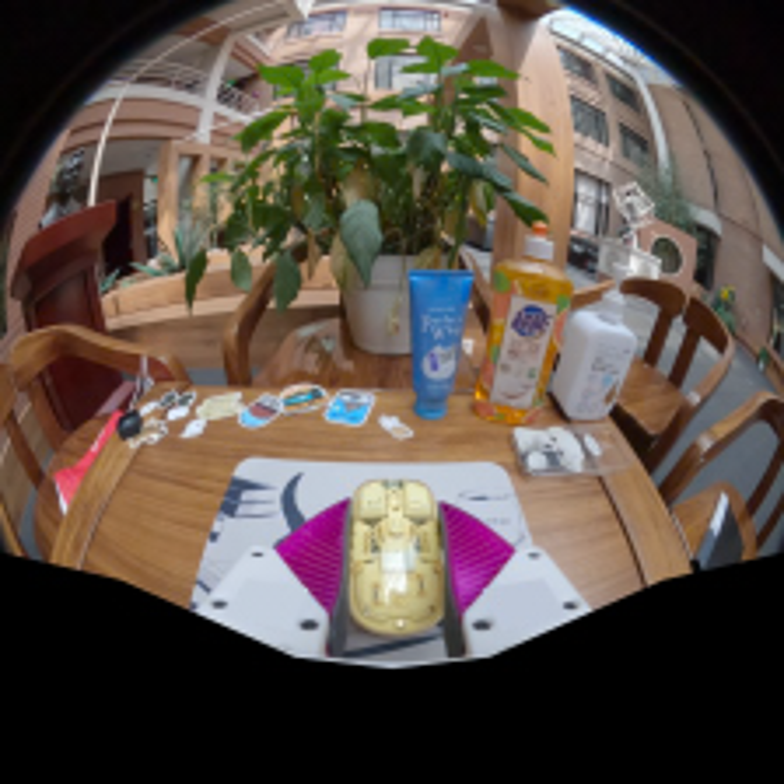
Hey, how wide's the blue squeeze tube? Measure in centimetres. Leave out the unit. 4.6
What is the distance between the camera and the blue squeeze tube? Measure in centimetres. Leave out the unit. 27.0
